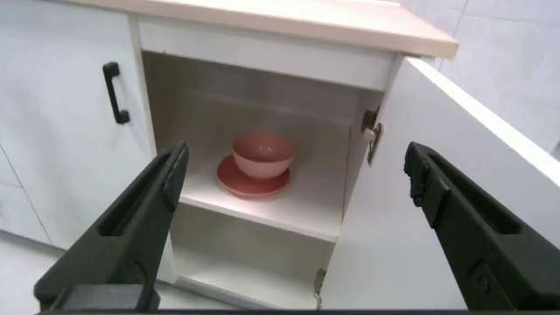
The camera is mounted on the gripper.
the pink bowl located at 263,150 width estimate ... 12.8 cm
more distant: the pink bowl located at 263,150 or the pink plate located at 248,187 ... The pink bowl
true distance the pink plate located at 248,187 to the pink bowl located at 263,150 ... 13.1 cm
